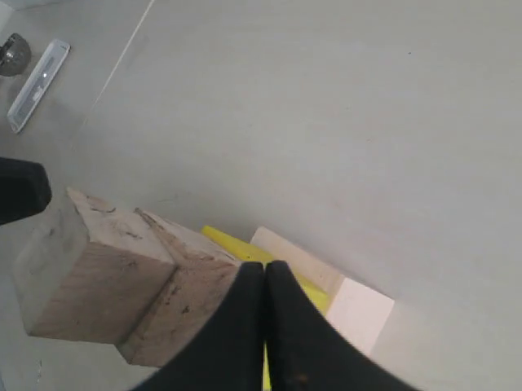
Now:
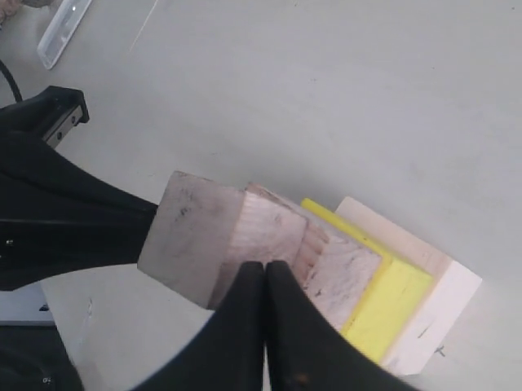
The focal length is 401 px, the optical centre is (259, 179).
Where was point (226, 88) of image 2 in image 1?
[174, 138]
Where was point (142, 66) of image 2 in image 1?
[101, 123]
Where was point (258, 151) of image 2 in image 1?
[201, 195]
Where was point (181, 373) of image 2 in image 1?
on the gripper
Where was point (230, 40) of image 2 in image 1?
[178, 94]
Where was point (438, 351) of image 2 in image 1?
hidden
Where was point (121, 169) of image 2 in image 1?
hidden
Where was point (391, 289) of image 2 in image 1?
hidden
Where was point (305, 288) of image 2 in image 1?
[167, 304]
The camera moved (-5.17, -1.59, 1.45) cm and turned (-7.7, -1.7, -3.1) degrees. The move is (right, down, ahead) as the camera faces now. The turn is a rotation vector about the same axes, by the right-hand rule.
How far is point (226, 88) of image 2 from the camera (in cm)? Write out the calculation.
In image 1: (174, 138)
Lens distortion: small
With the camera's turn undone = (174, 138) rotated by (7.7, 1.7, 3.1) degrees = (188, 79)
Shift in x = 188 - 226 = -38 px
Pixels from centre = 188 - 259 = -71 px
Depth = (focal length · move right - pixels from centre · move ahead) / shift = (401 · (-5.17) - (-71) · 1.45) / (-38) = (-2073.17 - (-102.95)) / (-38) = -1970.22 / (-38) = 51.8 cm
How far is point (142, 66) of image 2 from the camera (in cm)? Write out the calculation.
In image 1: (101, 123)
Lens distortion: small
With the camera's turn undone = (101, 123) rotated by (7.7, 1.7, 3.1) degrees = (115, 59)
Shift in x = 115 - 142 = -27 px
Pixels from centre = 115 - 259 = -144 px
Depth = (focal length · move right - pixels from centre · move ahead) / shift = (401 · (-5.17) - (-144) · 1.45) / (-27) = (-2073.17 - (-208.8)) / (-27) = -1864.37 / (-27) = 69.1 cm
